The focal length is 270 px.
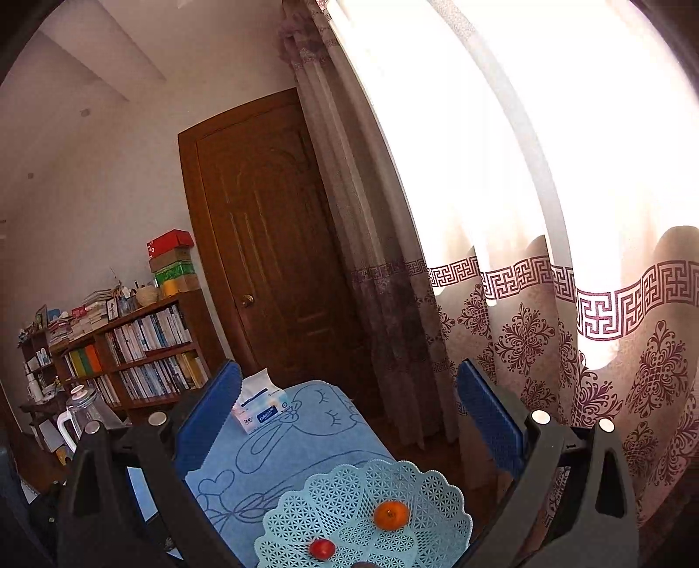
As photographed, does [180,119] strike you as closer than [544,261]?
No

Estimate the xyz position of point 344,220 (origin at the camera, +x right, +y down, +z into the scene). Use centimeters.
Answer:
(-1.0, -25.9, 104.5)

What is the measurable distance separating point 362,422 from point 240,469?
24.1 cm

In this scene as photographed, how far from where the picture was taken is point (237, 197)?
135.3cm

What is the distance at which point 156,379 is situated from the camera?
1.222 metres

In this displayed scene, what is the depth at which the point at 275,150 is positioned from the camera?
134.6 cm

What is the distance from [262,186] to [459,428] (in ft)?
4.730

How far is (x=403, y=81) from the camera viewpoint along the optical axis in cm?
54.3

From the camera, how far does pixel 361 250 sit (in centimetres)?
101.5

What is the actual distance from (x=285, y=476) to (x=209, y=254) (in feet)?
4.336

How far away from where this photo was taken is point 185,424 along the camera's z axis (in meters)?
0.064

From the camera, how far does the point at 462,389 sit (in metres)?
0.102

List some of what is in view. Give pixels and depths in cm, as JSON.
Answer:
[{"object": "basket", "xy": [332, 511], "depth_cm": 24.1}]

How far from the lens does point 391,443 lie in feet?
3.872

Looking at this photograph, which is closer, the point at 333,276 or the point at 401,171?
the point at 401,171

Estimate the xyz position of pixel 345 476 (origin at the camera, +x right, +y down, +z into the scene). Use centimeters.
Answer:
(-0.1, 23.7, 27.3)

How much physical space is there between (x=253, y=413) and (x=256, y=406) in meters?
0.015

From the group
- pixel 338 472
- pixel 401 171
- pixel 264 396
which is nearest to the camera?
pixel 338 472
